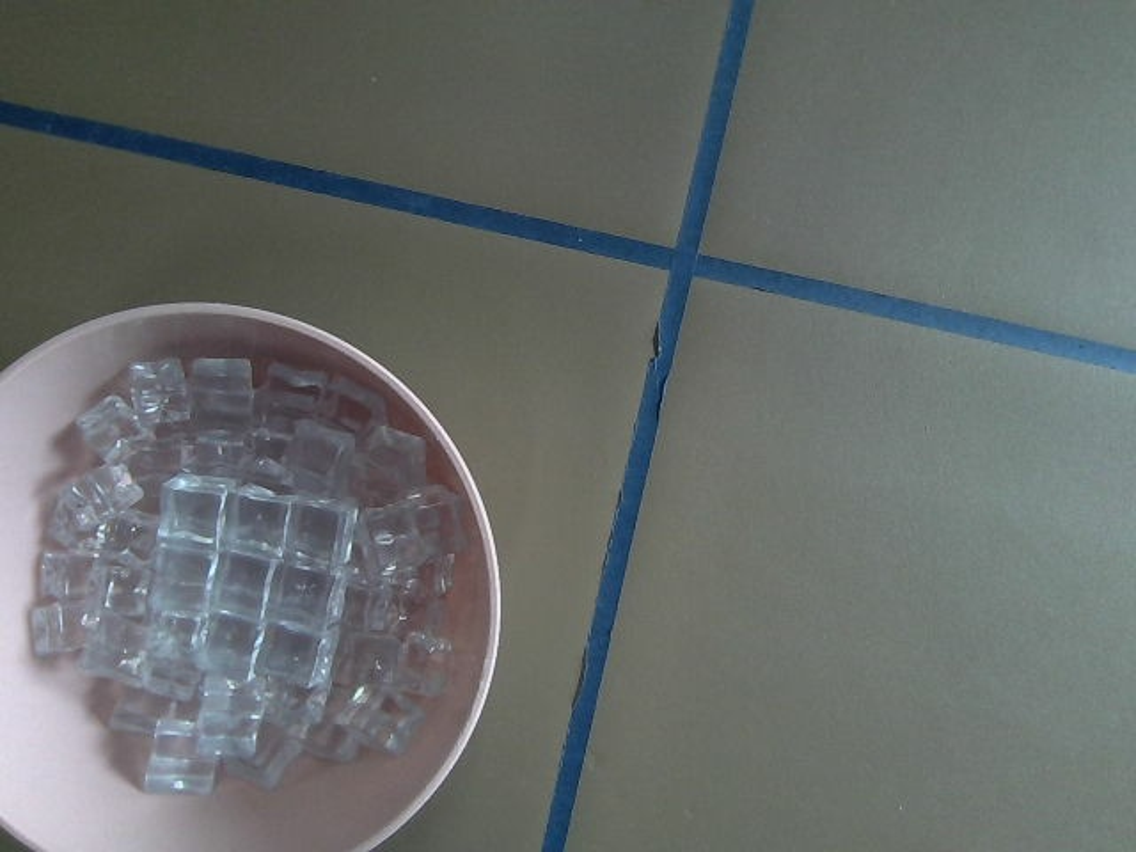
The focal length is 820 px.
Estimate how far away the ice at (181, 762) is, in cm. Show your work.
True span ≈ 2.8 cm
Endpoints: (180, 791), (183, 719)
Span in pixels = √((183 − 180)² + (791 − 719)²) = 72 px
Distance from the camera = focal length × true span / span in pixels = 820 × 2.8 / 72 = 31.9 cm
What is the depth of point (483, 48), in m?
0.37
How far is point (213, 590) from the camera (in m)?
0.31
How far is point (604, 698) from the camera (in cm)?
37.4
